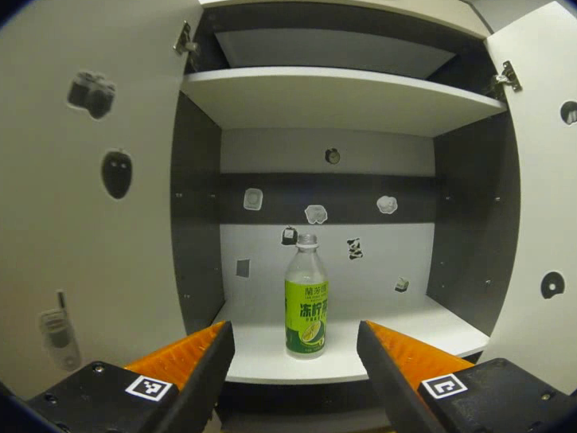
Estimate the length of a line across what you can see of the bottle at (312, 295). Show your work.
Actual size ≈ 5.7 cm
Edges: (285, 295), (328, 295)
Apparent size = 328 - 285 = 43 px
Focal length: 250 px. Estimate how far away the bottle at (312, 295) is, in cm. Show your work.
Distance = focal length · actual size / apparent size = 250 · 5.7 / 43 = 33.1 cm
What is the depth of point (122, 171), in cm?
16.2
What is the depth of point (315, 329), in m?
0.323
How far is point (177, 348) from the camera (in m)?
0.105
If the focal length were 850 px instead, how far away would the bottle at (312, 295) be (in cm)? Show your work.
Distance = focal length · actual size / apparent size = 850 · 5.7 / 43 = 112.7 cm
